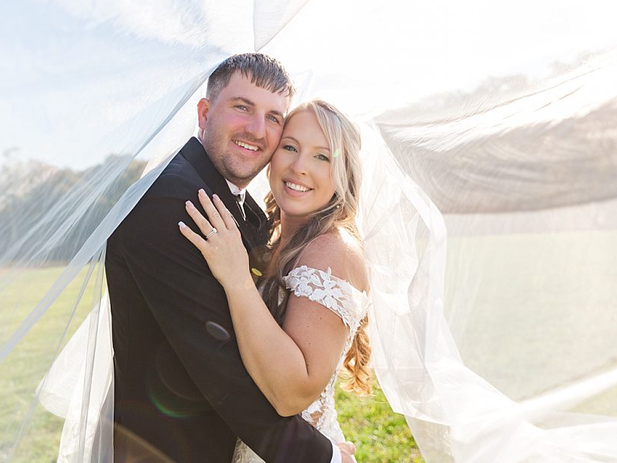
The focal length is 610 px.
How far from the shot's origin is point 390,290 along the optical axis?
2.75 metres

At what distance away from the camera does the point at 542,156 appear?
7.37 feet

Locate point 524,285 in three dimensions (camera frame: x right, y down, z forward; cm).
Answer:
(79, 20, 226)

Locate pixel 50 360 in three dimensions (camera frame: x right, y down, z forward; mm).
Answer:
(-866, 435, 2027)

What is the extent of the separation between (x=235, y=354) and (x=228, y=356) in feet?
0.10

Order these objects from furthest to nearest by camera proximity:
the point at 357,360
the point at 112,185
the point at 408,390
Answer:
1. the point at 357,360
2. the point at 408,390
3. the point at 112,185

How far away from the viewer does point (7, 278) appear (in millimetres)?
1807

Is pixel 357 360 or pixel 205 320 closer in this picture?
pixel 205 320

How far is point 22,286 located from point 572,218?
1.87 metres

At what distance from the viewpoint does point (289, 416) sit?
2.27 m

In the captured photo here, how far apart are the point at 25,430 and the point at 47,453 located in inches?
29.9

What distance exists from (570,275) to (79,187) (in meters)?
1.72

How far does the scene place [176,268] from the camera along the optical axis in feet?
7.08

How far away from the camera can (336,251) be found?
8.45 ft

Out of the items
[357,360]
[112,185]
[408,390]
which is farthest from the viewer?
[357,360]

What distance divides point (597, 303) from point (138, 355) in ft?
5.73

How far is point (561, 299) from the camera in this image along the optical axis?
2.18 metres

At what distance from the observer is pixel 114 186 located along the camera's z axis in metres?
2.14

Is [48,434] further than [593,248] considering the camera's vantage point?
Yes

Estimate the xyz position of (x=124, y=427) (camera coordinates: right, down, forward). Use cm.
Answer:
(-75, 80, 247)

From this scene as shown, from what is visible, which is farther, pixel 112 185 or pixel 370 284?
pixel 370 284

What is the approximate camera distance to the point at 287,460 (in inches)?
89.8

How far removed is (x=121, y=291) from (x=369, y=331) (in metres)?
1.12
